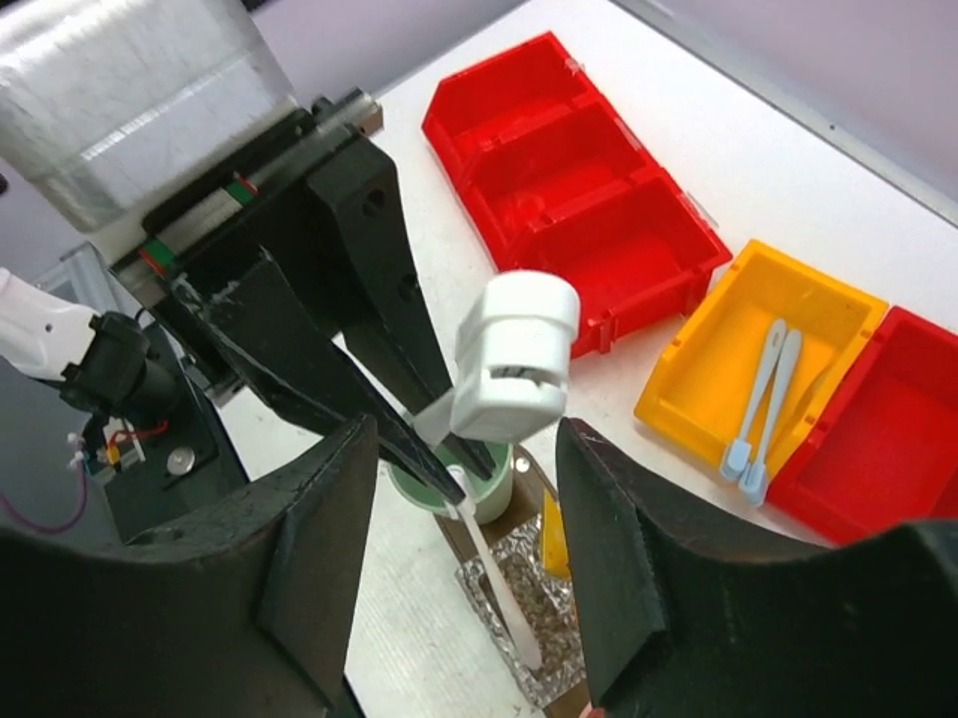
Looking at the image, how far left or right of the fingertips is the white toothbrush at (527, 646)? Tell me briefly.
Answer:
Just about 3.6 centimeters right.
How far is it, along the gripper's heading, from the fingertips to the white toothbrush at (527, 646)? Tell me briefly.
Answer:
Approx. 1.9 centimeters.
